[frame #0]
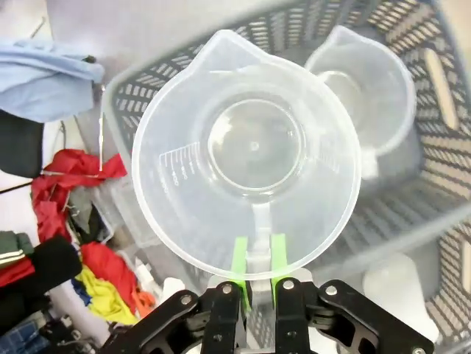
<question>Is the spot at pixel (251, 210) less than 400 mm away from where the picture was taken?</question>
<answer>yes</answer>
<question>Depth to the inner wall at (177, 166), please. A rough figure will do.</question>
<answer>144 mm or so.</answer>
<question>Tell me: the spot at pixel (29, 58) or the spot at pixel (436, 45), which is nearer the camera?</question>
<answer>It looks like the spot at pixel (436, 45) is nearer.</answer>
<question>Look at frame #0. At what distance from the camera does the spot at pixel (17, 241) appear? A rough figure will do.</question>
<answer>The camera is 695 mm from the spot at pixel (17, 241).</answer>
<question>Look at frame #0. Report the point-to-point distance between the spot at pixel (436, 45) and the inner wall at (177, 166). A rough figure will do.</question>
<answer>Close to 247 mm.</answer>
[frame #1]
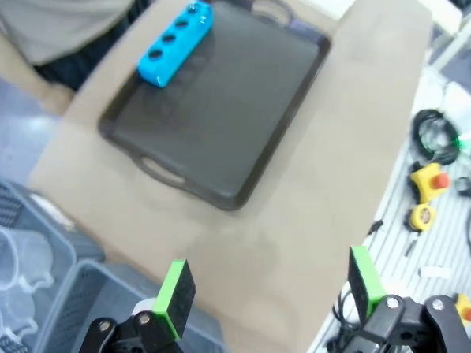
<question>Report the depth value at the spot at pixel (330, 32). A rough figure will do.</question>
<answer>534 mm from the camera.</answer>
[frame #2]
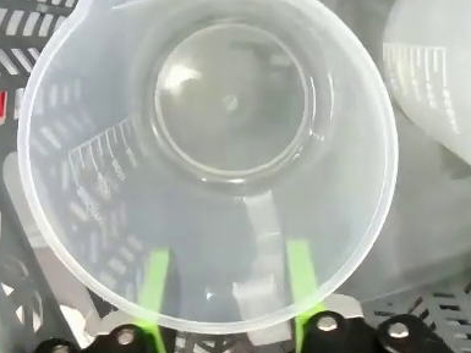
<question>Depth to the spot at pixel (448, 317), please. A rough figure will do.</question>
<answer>I'd estimate 205 mm.</answer>
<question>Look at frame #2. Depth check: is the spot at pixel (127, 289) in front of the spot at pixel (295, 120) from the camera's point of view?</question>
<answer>yes</answer>
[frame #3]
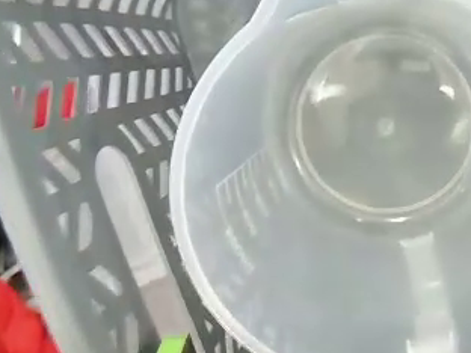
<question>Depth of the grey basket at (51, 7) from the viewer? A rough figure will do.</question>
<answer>Roughly 147 mm from the viewpoint.</answer>
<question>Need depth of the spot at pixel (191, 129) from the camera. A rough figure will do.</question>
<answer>About 115 mm.</answer>
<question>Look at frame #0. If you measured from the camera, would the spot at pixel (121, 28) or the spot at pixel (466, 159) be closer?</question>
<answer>The spot at pixel (466, 159), by the look of it.</answer>
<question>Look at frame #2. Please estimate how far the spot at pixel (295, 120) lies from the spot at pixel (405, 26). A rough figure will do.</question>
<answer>About 61 mm, straight-line.</answer>
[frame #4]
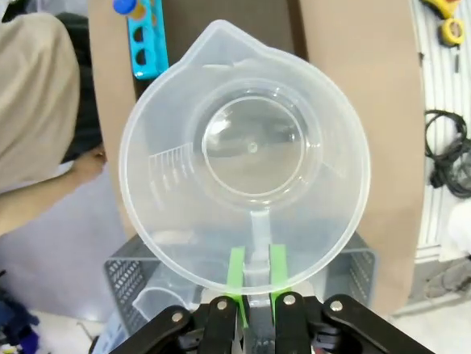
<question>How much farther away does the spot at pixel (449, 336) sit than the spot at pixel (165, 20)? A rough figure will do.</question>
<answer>Estimated 734 mm.</answer>
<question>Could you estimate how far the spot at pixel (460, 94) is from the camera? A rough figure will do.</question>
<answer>Around 546 mm.</answer>
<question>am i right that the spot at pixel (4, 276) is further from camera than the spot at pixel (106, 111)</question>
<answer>yes</answer>
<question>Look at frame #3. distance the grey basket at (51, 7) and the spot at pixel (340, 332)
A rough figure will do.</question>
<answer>approx 119 mm</answer>
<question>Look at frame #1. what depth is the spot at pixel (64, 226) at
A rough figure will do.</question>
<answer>Approximately 385 mm.</answer>
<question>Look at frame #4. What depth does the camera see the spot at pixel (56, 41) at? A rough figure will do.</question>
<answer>453 mm.</answer>
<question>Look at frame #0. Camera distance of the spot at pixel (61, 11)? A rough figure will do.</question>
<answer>Maybe 1196 mm.</answer>
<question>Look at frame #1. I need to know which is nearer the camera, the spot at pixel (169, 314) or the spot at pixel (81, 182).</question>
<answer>Should be the spot at pixel (169, 314).</answer>
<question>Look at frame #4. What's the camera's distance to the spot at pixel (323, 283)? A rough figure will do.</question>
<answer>Looks like 485 mm.</answer>
